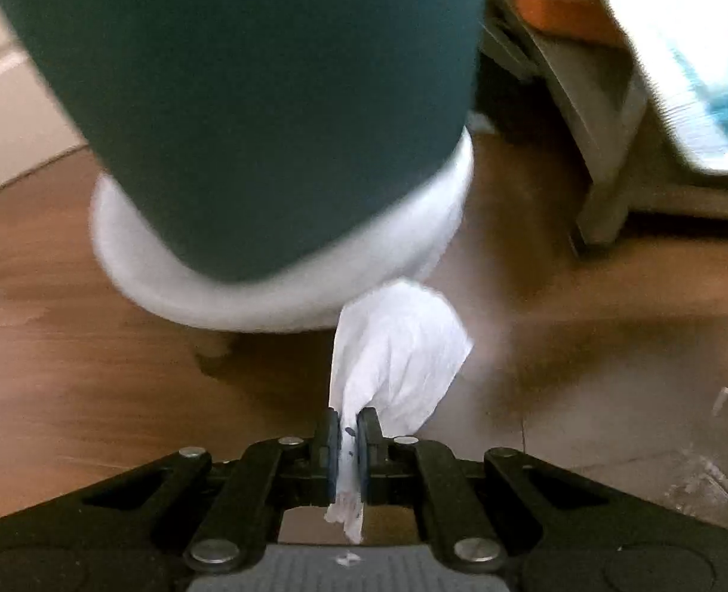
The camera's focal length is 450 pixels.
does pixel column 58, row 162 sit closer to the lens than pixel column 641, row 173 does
No

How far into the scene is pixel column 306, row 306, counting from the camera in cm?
24.7

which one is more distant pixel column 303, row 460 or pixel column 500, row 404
pixel column 500, row 404

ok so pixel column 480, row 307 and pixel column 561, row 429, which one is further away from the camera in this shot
pixel column 480, row 307

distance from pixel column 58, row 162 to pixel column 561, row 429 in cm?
81.0

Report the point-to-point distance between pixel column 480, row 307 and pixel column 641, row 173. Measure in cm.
19.6

